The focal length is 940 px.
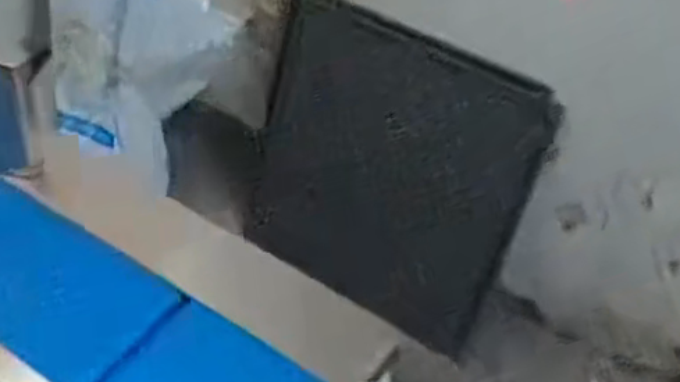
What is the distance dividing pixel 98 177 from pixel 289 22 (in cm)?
49.8

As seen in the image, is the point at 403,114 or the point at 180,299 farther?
the point at 403,114

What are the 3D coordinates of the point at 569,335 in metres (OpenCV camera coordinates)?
(0.408, 0.257, 1.734)

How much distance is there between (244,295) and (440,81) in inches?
22.19

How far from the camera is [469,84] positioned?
164.2 cm

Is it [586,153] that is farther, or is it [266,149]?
[266,149]

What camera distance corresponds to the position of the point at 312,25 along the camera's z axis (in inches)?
68.77

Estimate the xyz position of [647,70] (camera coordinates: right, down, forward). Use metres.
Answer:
(0.445, -0.176, 1.394)

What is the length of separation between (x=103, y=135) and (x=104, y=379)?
3.344 feet

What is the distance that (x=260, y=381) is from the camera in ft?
2.895

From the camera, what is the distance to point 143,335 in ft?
2.959

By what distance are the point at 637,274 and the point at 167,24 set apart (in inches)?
38.06

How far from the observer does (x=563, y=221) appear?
1.622 m

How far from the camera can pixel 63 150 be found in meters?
1.837

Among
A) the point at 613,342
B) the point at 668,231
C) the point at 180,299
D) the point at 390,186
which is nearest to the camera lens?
the point at 180,299

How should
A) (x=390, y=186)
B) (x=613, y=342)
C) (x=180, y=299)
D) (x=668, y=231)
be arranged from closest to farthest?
(x=180, y=299), (x=668, y=231), (x=613, y=342), (x=390, y=186)

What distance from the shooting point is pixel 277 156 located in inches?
75.19

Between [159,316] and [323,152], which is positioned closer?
[159,316]

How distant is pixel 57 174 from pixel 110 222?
145mm

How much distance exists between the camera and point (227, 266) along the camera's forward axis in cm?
184.6

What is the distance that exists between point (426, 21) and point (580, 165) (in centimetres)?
35.4

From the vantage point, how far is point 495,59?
1.565 meters

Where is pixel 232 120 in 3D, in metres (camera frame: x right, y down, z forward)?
(-0.220, -0.146, 1.925)
